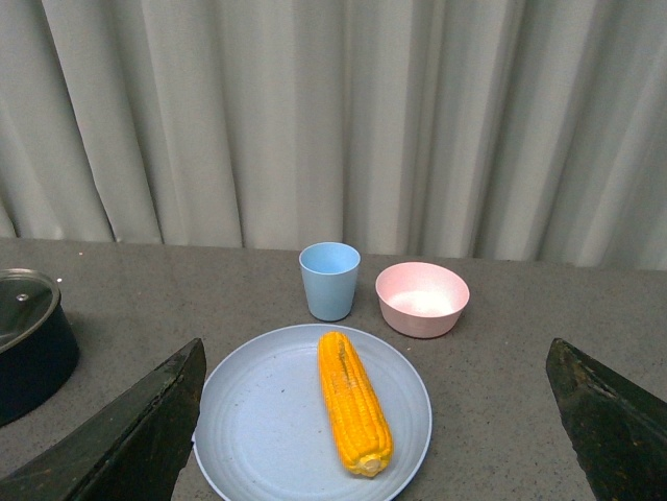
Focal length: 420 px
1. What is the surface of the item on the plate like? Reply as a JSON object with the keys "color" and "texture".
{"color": "yellow-orange", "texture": "bumpy rows of kernels"}
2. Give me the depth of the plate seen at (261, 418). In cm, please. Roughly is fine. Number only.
42
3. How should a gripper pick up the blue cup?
Grip it gently around its sides and keep it upright as it is lifted.
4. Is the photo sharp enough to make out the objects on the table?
Yes, the objects on the table are in clear focus and easy to make out.
